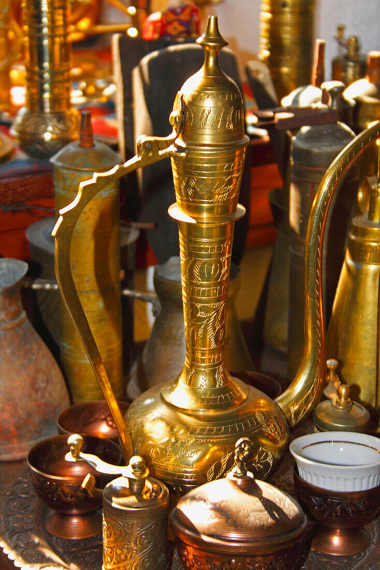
### 100 millimetres: is the domed lid @ (x=239, y=512) wider than that? Reply YES or NO.
NO.

### Measure the copper pedestal foot @ (x=73, y=524) for me, longest side.
41 millimetres.

### What distance separates the copper bowl @ (x=69, y=484) from the camera?
817 millimetres.

### is the copper bowl @ (x=69, y=484) over 200 millimetres wide
Reply YES or NO.
NO.

### How far into the scene is the domed lid @ (x=239, y=512), counting from the camera?
752 millimetres.

